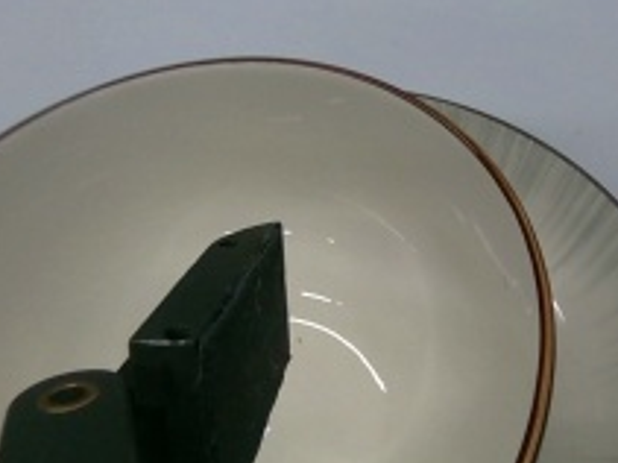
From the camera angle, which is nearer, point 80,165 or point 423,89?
point 80,165

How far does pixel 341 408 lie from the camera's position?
0.515 feet

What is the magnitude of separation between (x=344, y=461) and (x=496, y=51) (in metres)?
0.15

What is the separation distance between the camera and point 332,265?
16.4 centimetres

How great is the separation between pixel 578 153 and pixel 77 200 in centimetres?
14.3

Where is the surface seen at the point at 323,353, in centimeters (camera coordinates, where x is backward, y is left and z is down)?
(-16.5, -0.4, 3.1)

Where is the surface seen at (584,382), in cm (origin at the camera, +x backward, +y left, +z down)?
(-14.0, -6.4, 3.5)

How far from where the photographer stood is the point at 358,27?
0.798 feet

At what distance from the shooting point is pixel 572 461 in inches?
5.27

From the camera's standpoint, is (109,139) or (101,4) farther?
(101,4)

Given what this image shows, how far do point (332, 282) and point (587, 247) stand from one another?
0.07 m

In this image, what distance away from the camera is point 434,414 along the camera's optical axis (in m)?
0.15

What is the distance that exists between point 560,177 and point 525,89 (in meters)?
0.07

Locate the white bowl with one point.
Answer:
(86,265)

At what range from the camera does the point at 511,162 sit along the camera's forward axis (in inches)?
6.41

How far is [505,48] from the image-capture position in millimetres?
223

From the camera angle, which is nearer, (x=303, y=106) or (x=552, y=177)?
(x=303, y=106)

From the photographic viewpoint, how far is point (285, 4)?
0.852 feet
